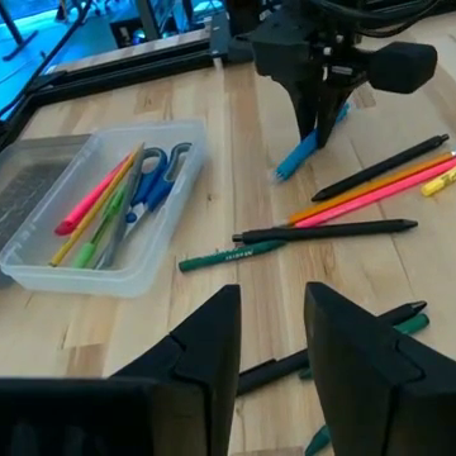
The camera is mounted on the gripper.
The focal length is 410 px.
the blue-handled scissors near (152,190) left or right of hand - left
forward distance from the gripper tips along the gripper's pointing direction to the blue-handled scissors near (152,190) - 29.9 cm
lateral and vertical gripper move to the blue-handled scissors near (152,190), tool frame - left by 9.5 cm; down by 4.4 cm
